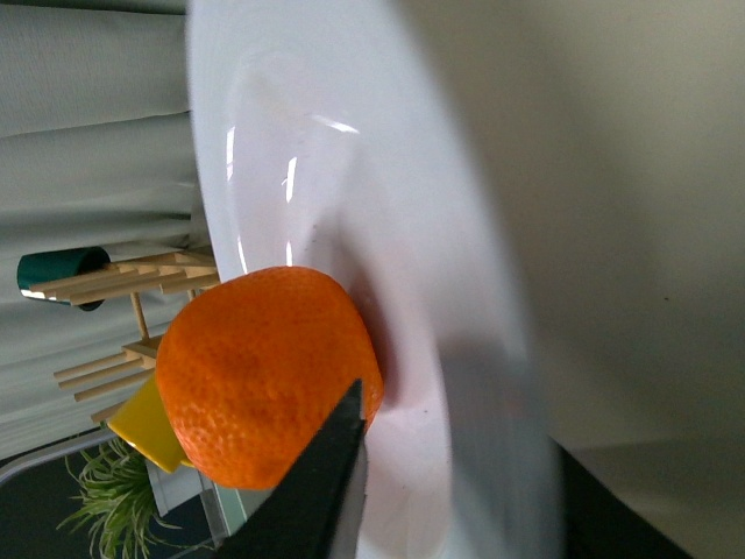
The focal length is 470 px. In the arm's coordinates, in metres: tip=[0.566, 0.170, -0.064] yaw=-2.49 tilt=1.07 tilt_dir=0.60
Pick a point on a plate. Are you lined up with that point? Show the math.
Plate: at (338, 169)
Where the gripper would land if lowered vertically: (409, 389)
Gap right in the image ≈ -0.067 m
Gap up in the image ≈ 0.031 m
Image right, in the arm's axes = (cos(yaw), sin(yaw)) = (cos(-2.49), sin(-2.49)) = (-0.795, -0.606)
Image up, in the arm's axes = (-sin(yaw), cos(yaw)) = (0.606, -0.795)
Move = gap right × image right + gap up × image up = -0.067 × (-0.795, -0.606) + 0.031 × (0.606, -0.795) = (0.072, 0.016) m
New position = tip + move = (0.566, 0.170) + (0.072, 0.016) = (0.638, 0.186) m
Length of the move = √(0.072² + 0.016²) = 0.074 m
Lined up (within 0.02 m)? 0.074 ≥ 0.02, so no
